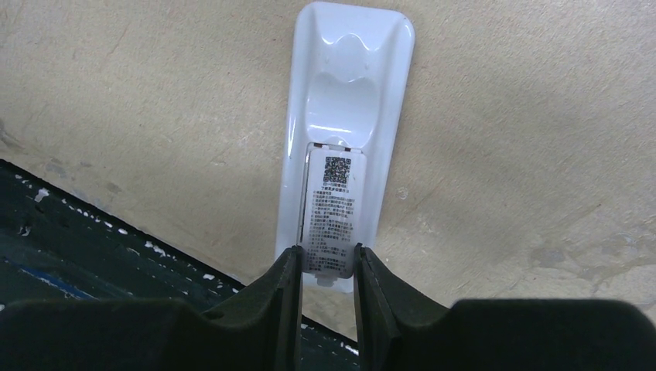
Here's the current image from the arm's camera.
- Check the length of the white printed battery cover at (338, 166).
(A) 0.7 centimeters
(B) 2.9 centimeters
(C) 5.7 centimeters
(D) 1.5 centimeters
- (C) 5.7 centimeters
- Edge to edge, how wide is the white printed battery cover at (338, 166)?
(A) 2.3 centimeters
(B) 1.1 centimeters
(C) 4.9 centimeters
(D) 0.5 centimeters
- (A) 2.3 centimeters
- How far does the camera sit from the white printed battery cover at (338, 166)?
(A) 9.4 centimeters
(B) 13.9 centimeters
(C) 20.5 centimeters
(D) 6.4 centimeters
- (B) 13.9 centimeters
